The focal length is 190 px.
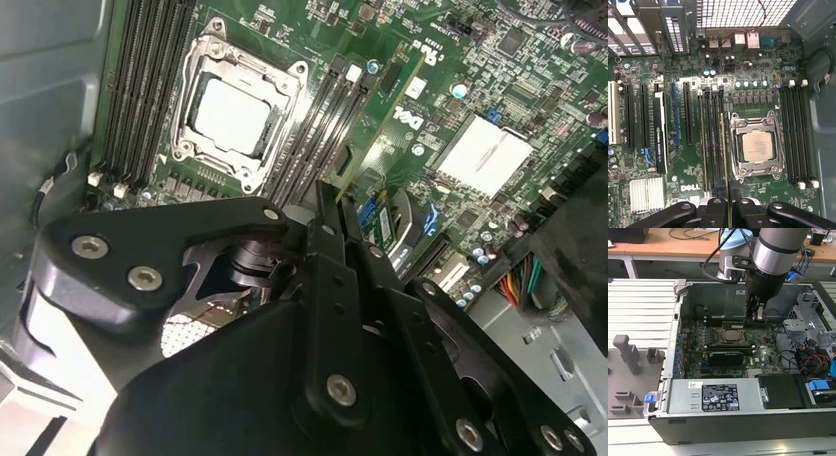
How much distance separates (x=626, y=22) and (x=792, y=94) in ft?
0.787

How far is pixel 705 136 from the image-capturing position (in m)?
0.272

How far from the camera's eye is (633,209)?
0.805 feet

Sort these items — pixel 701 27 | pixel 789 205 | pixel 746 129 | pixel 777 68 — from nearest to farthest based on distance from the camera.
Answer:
pixel 789 205 < pixel 701 27 < pixel 746 129 < pixel 777 68

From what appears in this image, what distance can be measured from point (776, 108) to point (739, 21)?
135 millimetres

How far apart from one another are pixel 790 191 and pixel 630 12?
30.4 cm

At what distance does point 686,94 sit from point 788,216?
0.692 feet

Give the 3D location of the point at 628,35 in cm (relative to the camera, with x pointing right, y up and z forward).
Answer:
(-10.9, 9.1, 21.5)

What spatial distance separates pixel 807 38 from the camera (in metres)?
0.249

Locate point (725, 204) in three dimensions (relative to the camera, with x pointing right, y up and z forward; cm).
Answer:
(0.2, -5.4, 11.1)

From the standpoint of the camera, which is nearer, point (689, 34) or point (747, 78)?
point (689, 34)

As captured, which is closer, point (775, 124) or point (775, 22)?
point (775, 22)

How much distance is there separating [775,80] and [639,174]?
0.795 feet

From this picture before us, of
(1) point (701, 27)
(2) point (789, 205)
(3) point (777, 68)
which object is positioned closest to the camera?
(2) point (789, 205)

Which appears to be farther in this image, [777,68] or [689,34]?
[777,68]

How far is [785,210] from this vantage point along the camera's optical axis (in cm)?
10.4

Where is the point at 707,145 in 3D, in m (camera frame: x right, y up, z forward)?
(-0.021, -0.046, 0.271)

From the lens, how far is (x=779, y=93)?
0.293 metres

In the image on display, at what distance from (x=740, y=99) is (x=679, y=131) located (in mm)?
100

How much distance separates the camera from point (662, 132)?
0.199m

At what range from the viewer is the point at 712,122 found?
0.901ft

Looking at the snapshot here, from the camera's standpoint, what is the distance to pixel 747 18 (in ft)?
0.780

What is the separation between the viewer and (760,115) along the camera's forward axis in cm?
28.6
